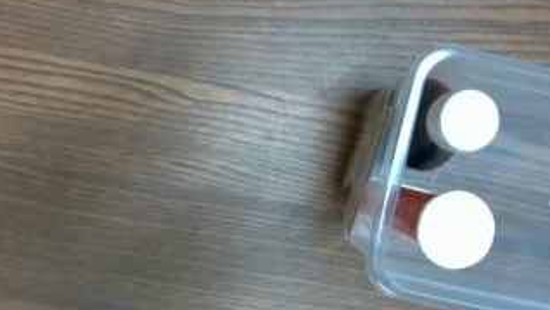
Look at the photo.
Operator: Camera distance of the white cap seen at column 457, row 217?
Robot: 9.7 inches.
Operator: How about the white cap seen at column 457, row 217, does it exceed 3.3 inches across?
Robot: No.
